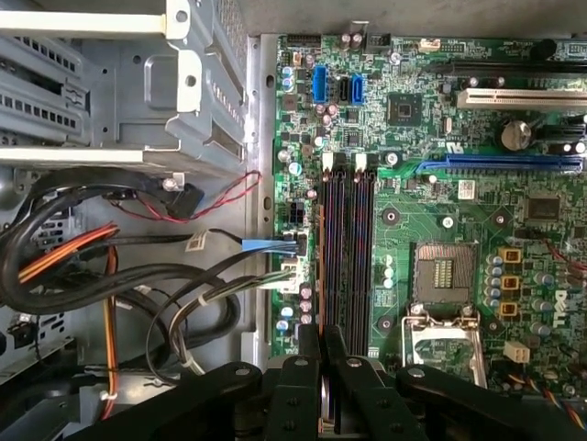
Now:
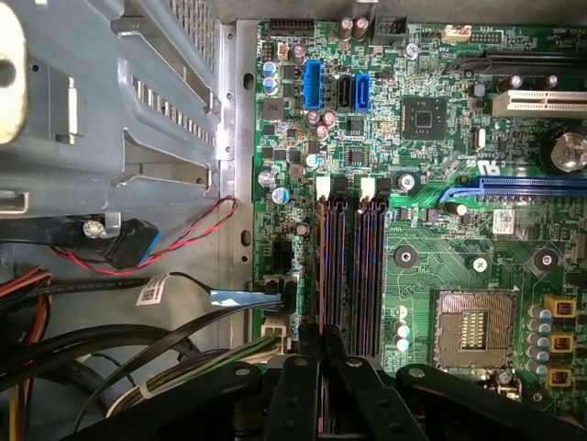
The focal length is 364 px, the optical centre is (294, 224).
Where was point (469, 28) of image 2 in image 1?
[438, 41]
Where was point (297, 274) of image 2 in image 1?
[307, 229]
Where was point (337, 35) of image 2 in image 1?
[338, 46]
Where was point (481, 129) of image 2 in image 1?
[449, 117]
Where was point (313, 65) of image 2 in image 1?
[320, 69]
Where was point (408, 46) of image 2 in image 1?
[393, 54]
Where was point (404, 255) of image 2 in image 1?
[390, 215]
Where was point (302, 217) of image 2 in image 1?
[311, 185]
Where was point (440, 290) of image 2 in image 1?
[417, 242]
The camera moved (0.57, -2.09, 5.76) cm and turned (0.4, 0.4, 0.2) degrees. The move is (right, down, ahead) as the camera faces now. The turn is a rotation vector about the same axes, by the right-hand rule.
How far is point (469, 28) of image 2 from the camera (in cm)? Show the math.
Same point in image 1: (438, 41)
Lens distortion: small
Without the rotation = (438, 41) rotated by (-0.4, -0.4, -0.2) degrees = (434, 44)
Parallax in x = 434 - 469 = -35 px
Pixels from centre = 434 - 294 = 140 px
Depth = (focal length * move right - pixels from centre * move ahead) / parallax = (364 * 0.57 - 140 * 5.76) / (-35) = (207.48 - 806.4) / (-35) = -598.92 / (-35) = 17.1 cm
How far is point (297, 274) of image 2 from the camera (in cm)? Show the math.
Same point in image 1: (307, 229)
Lens distortion: small
Without the rotation = (307, 229) rotated by (-0.4, -0.4, -0.2) degrees = (304, 231)
Parallax in y = 231 - 274 = -43 px
Pixels from centre = 231 - 224 = 7 px
Depth = (focal length * move down - pixels from centre * move ahead) / parallax = (364 * (-2.09) - 7 * 5.76) / (-43) = (-760.76 - 40.32) / (-43) = -801.08 / (-43) = 18.6 cm
